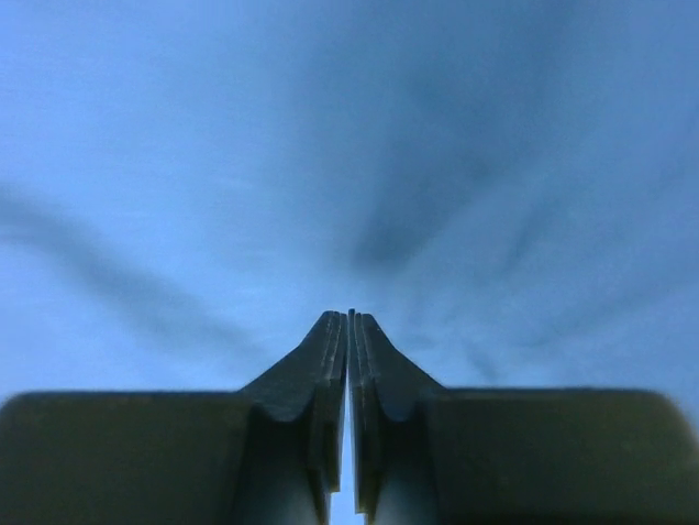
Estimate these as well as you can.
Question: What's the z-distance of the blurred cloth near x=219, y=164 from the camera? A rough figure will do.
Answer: 0.14 metres.

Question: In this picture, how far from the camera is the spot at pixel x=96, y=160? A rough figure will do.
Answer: 0.14 metres.

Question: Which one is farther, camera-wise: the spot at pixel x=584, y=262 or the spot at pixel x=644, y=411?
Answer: The spot at pixel x=584, y=262.

